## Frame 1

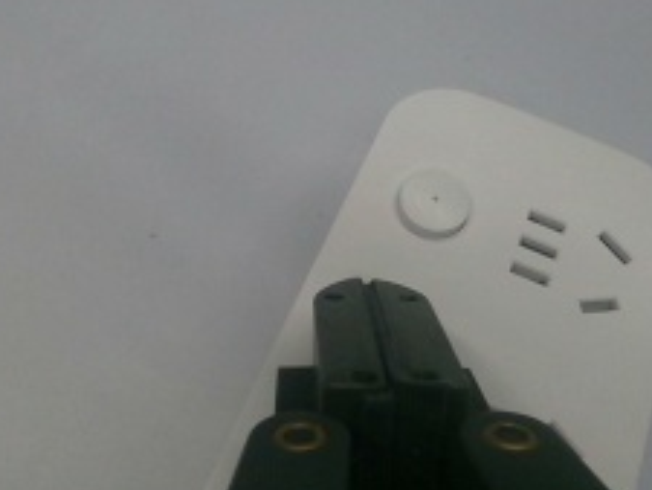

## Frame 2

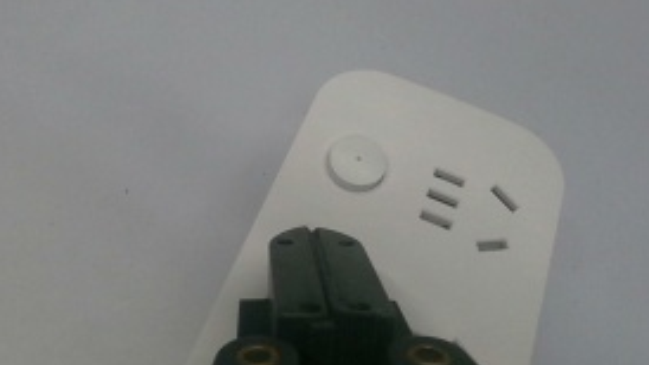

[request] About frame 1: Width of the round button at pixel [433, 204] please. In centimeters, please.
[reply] 1.5
